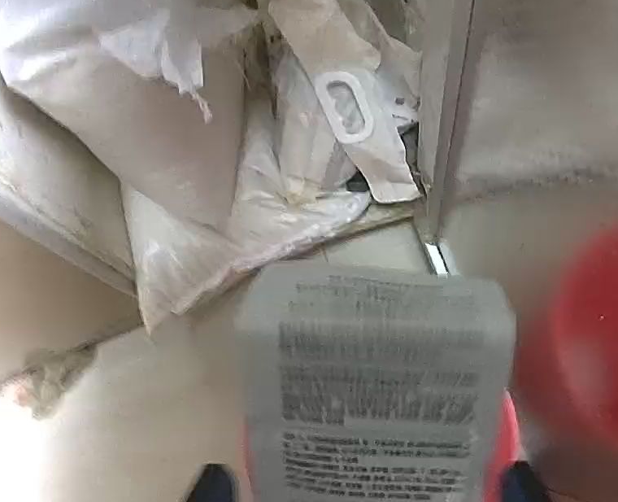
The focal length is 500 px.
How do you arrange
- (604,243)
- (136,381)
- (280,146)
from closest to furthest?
(604,243), (280,146), (136,381)

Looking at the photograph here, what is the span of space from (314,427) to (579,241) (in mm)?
192

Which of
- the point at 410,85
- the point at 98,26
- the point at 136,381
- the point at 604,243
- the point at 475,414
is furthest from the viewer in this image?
the point at 136,381

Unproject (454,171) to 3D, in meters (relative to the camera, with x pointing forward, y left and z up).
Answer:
(0.416, -0.124, 0.072)

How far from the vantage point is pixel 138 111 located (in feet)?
1.266

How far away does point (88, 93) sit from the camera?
1.138 ft

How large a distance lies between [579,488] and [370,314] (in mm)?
310

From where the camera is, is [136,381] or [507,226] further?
[136,381]

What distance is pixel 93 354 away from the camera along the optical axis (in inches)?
27.61

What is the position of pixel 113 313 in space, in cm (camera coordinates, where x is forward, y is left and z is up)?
(60.1, 25.3, -7.2)

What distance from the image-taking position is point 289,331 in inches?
4.22

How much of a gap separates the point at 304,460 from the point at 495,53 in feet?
0.795

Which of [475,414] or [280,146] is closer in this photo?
[475,414]

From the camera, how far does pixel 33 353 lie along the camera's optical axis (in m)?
0.626

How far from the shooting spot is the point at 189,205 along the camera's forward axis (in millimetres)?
526

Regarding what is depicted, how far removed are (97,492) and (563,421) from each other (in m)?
0.646

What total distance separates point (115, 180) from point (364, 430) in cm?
54.7

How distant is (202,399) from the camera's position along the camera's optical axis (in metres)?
0.654

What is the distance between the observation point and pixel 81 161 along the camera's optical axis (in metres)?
0.491

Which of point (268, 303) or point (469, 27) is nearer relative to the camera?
point (268, 303)

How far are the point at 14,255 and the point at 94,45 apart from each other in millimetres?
204

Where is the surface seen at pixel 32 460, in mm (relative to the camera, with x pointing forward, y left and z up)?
(667, 463, -312)

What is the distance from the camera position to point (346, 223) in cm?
55.4
